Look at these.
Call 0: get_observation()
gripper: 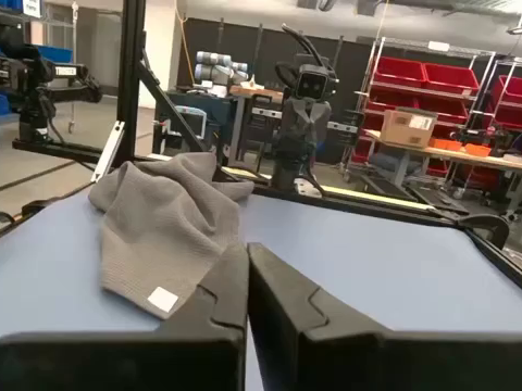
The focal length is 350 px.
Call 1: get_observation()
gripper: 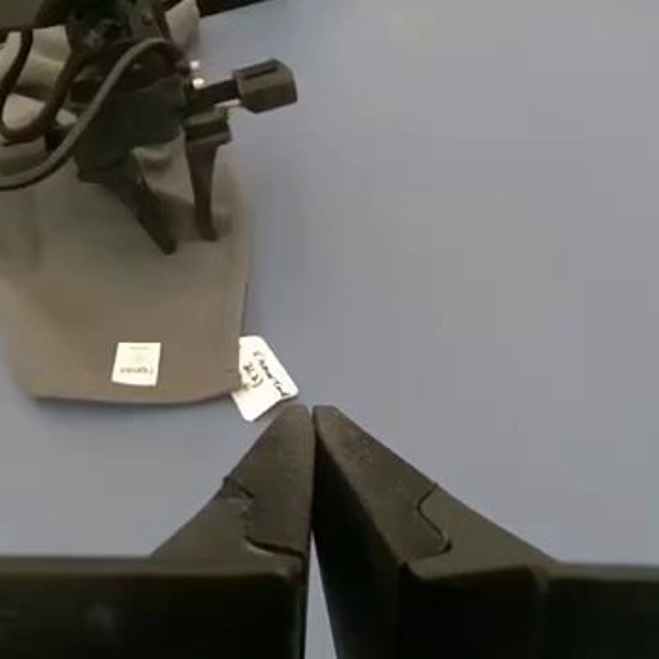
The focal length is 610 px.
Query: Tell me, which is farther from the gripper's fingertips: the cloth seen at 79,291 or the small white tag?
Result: cloth
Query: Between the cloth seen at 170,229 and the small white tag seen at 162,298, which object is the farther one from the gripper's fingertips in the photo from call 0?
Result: cloth
